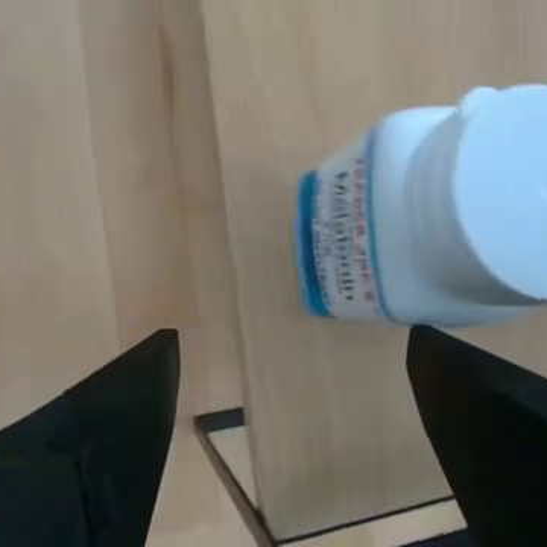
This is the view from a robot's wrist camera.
(1) For avoiding the round cap near (541, 167), which lateral direction is correct for the gripper?
Solution: left
(2) Is the Euclidean distance from the gripper fingertips to the bottle near (467, 211) at most 0.03m? Yes or no?
Solution: no
(3) Considering only down and up in the image, which one brings the gripper closer to the round cap near (541, 167)?
Solution: up
